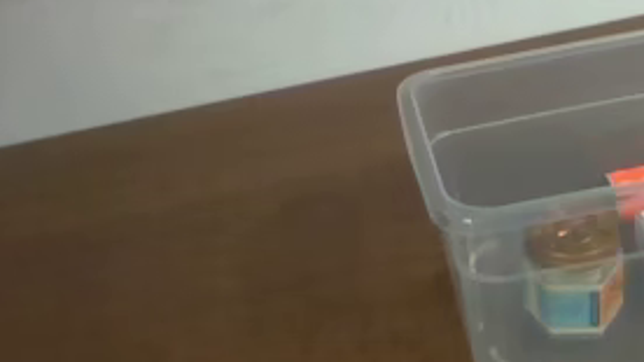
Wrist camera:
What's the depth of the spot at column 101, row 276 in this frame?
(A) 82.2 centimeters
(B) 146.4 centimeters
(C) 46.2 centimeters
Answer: (C) 46.2 centimeters
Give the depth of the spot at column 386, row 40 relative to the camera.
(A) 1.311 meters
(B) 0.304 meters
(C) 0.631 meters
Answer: (C) 0.631 meters
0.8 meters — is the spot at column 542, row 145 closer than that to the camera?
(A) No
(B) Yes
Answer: (B) Yes
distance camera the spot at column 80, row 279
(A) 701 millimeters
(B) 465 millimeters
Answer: (B) 465 millimeters
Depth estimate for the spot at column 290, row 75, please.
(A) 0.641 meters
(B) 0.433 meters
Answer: (A) 0.641 meters
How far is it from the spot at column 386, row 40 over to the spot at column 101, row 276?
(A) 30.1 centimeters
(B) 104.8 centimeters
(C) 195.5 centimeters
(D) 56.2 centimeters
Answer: (A) 30.1 centimeters
